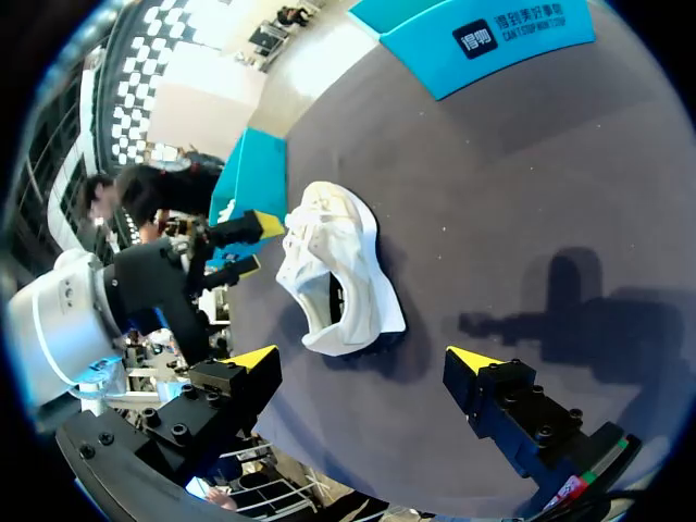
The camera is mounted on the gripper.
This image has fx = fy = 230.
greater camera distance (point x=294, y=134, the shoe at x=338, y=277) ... point x=294, y=134
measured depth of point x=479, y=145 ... 9.0 inches
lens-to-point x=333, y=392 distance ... 14.6 inches
